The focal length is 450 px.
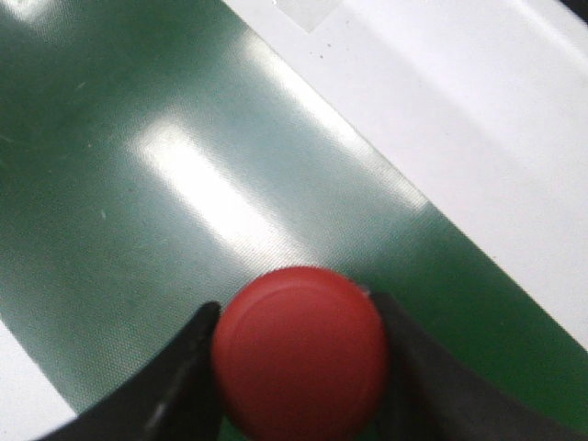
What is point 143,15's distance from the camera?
0.640 ft

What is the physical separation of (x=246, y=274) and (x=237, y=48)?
9.4cm

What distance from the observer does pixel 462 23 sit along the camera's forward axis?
26.8 centimetres

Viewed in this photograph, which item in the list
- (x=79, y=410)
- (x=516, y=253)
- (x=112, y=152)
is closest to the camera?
(x=79, y=410)

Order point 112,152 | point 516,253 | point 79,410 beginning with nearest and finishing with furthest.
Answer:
point 79,410
point 112,152
point 516,253

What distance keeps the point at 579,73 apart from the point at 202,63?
215 millimetres

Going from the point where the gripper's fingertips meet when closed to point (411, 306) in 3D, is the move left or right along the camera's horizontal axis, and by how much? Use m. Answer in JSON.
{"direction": "right", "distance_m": 0.041}

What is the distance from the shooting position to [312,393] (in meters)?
0.087

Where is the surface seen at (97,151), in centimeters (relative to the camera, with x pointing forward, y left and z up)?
(18.4, 7.8, 2.4)

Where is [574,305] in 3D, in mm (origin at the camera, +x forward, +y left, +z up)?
(236, -147, -50)

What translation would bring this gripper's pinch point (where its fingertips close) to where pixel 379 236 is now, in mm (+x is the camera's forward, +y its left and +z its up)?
(56, -31, 22)

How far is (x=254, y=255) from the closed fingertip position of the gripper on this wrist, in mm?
60

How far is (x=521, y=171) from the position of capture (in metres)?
0.250

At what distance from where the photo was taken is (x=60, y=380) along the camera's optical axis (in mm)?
165

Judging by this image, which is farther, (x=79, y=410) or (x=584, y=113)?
(x=584, y=113)

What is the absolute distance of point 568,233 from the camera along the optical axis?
0.243 meters

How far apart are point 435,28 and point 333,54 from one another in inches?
2.44

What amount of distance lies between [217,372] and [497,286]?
119 mm

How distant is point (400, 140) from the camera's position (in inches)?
10.01

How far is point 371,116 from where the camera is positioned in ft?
0.844

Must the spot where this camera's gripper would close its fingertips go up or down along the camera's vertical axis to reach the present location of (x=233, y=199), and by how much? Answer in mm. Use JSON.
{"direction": "up", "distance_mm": 36}

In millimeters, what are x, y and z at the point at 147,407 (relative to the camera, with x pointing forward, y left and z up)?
(70, 22, -30)

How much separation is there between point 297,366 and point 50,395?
20.2 cm

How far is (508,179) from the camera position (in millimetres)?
249

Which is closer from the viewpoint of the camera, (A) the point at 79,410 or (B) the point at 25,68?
(A) the point at 79,410

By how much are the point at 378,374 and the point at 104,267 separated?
0.123m
